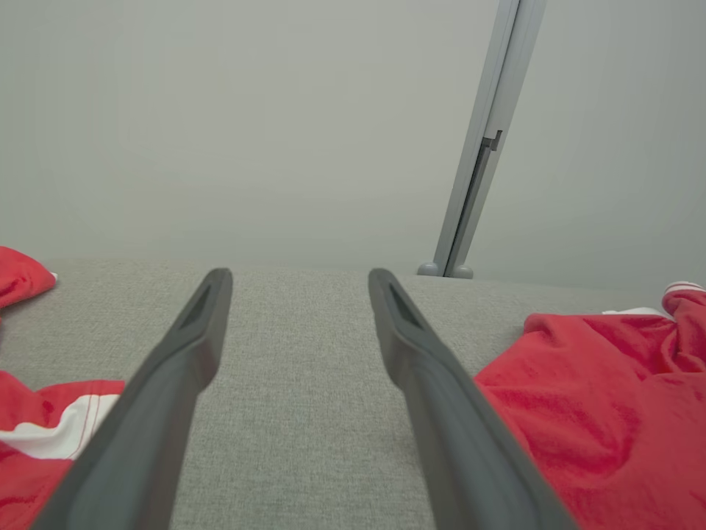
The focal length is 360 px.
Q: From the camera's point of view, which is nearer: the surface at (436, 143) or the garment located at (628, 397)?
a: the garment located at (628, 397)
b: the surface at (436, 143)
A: a
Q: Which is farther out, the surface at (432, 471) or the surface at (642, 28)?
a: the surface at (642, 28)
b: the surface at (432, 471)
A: a
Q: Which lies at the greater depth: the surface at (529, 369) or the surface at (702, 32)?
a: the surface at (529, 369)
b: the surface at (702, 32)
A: b
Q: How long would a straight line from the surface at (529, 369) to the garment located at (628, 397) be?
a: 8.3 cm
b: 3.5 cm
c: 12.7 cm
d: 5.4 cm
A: d
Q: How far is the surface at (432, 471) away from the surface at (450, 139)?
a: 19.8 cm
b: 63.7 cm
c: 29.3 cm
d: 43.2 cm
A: b
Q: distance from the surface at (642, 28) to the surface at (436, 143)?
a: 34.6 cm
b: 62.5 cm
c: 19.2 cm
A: a
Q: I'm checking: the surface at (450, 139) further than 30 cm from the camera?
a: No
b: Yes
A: b
